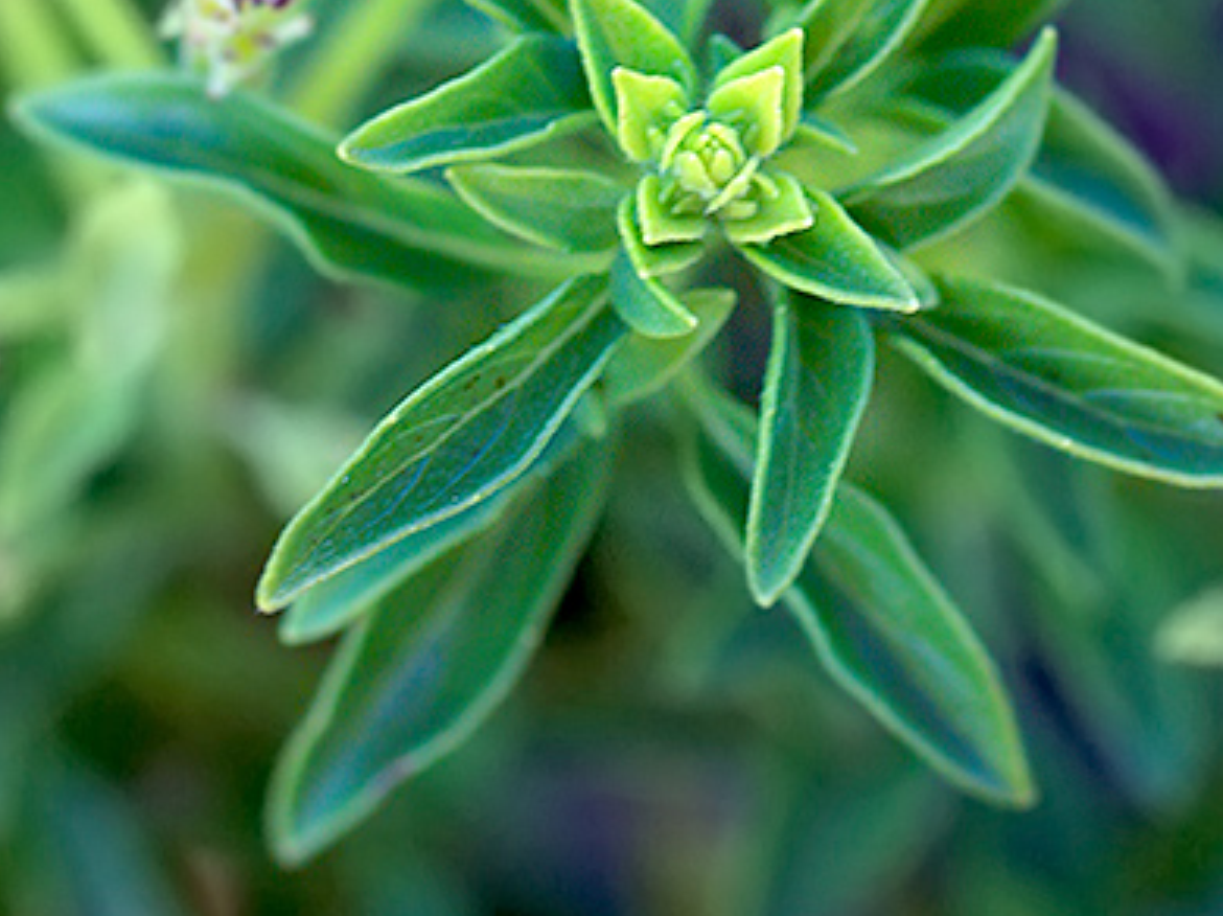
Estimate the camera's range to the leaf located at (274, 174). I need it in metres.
0.199 m
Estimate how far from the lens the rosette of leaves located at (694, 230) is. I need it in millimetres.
183 mm
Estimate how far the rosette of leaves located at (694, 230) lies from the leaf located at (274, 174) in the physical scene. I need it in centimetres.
2.5 cm
